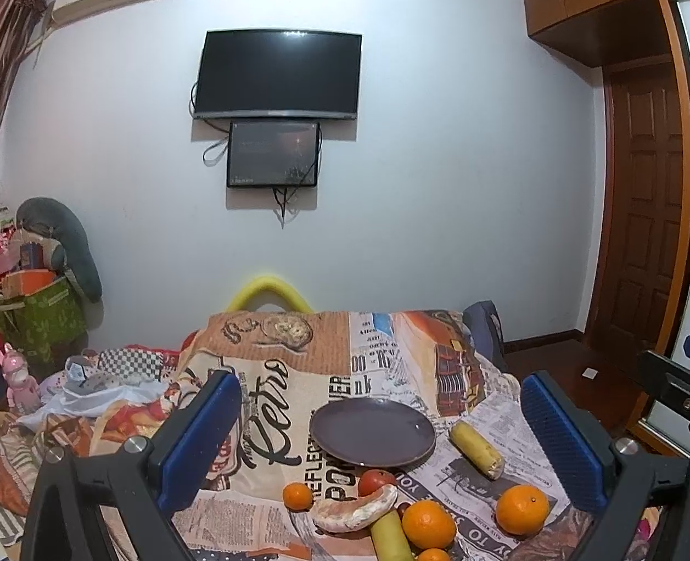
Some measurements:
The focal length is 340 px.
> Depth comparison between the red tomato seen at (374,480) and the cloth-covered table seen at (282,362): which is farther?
cloth-covered table
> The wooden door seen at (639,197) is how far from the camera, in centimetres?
143.6
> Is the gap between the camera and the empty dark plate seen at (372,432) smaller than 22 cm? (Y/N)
N.
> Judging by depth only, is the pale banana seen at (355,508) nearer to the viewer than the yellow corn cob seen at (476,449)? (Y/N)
Y.
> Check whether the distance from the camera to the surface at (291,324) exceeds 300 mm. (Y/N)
Y.
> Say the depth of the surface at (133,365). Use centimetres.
84.3
